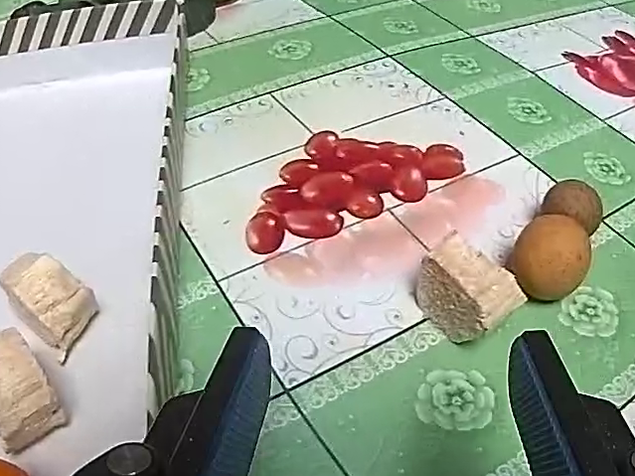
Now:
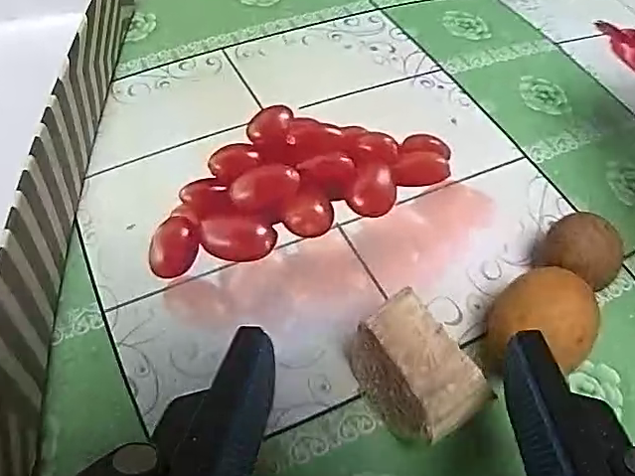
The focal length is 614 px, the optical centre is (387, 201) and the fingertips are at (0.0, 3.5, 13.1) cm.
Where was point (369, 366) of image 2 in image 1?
[431, 291]
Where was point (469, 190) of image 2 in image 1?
[481, 180]
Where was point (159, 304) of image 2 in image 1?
[261, 272]
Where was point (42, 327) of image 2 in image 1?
[171, 295]
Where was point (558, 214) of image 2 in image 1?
[550, 187]
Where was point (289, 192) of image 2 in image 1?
[346, 189]
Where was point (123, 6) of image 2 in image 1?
[185, 62]
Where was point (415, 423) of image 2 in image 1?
[472, 323]
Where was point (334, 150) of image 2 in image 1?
[375, 159]
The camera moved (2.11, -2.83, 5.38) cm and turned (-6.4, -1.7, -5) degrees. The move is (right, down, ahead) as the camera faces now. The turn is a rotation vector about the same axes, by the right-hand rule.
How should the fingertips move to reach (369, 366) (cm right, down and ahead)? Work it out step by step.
Same point in image 1: (431, 291)
Lens distortion: small
With the camera's turn undone = (431, 291) rotated by (6.4, 1.7, 5) degrees = (444, 226)
Parallax in y = 226 − 366 = -140 px
Pixels from centre = 226 − 201 = 25 px
Depth = (focal length × move down − pixels from centre × move ahead) ÷ parallax = (614 × (-2.83) − 25 × 5.38) ÷ (-140) = (-1737.62 − 134.5) ÷ (-140) = -1872.12 ÷ (-140) = 13.4 cm
Right of the camera = (x − centre x) × depth ÷ focal length = (369 − 387) × 13.4 ÷ 614 = -0.4 cm
Down from the camera = (y − centre y) × depth ÷ focal length = (366 − 201) × 13.4 ÷ 614 = 3.6 cm
Offset = (right, down, depth) − fingertips = (-0.4, 3.6, 13.4) − (0.0, 3.5, 13.1) = (-0.4, 0.1, 0.3) cm
Would closing now pinch that exact spot? yes
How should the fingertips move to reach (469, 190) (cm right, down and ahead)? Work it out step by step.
Same point in image 1: (481, 180)
Lens distortion: small
With the camera's turn undone = (481, 180) rotated by (6.4, 1.7, 5) degrees = (505, 120)
Parallax in y = 120 − 190 = -70 px
Pixels from centre = 120 − 201 = -81 px
Depth = (focal length × move down − pixels from centre × move ahead) ÷ parallax = (614 × (-2.83) − (-81) × 5.38) ÷ (-70) = (-1737.62 − (-435.78)) ÷ (-70) = -1301.84 ÷ (-70) = 18.6 cm
Right of the camera = (x − centre x) × depth ÷ focal length = (469 − 387) × 18.6 ÷ 614 = 2.5 cm
Down from the camera = (y − centre y) × depth ÷ focal length = (190 − 201) × 18.6 ÷ 614 = -0.3 cm
Offset = (right, down, depth) − fingertips = (2.5, -0.3, 18.6) − (0.0, 3.5, 13.1) = (2.5, -3.8, 5.5) cm
Would closing now pinch that exact spot? no
